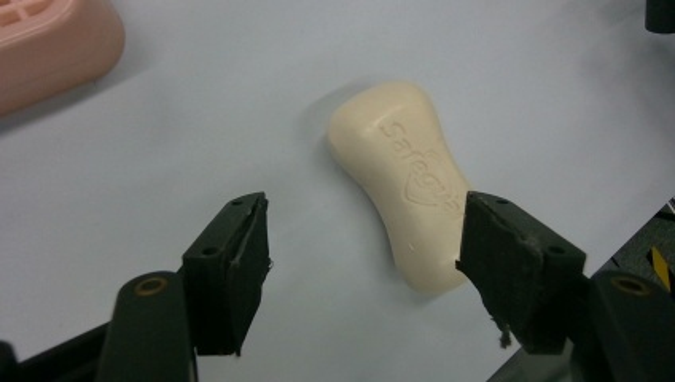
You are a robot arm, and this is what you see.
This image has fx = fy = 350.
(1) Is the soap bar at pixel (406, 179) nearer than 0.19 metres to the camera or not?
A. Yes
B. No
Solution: A. Yes
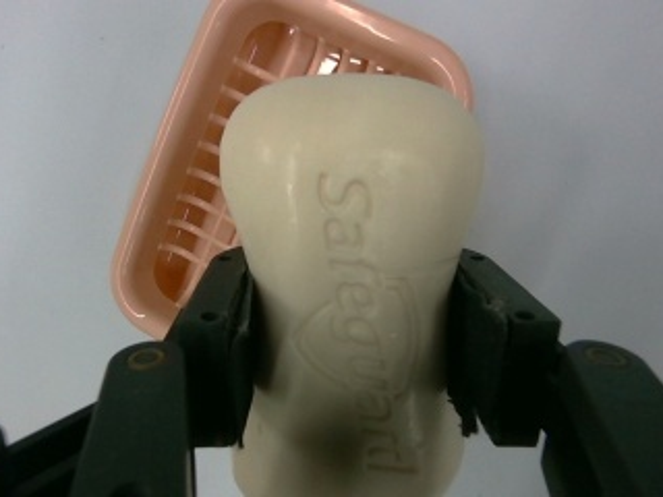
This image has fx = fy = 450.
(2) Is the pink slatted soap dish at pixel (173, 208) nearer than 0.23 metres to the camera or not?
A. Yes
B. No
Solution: A. Yes
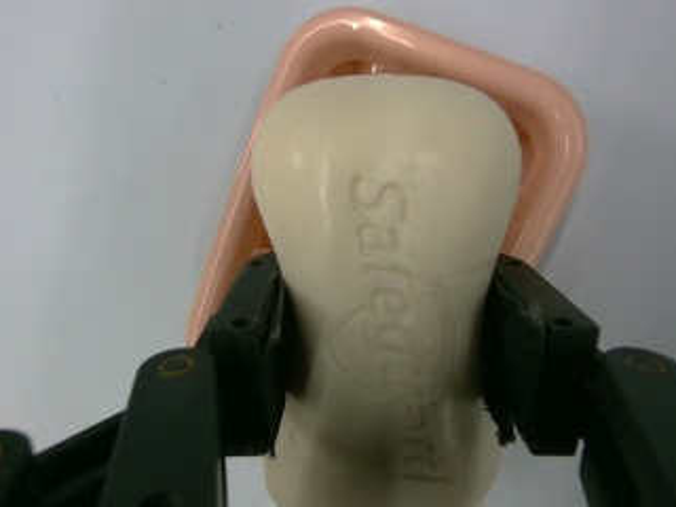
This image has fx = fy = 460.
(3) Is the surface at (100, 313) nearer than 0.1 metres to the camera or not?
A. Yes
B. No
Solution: B. No
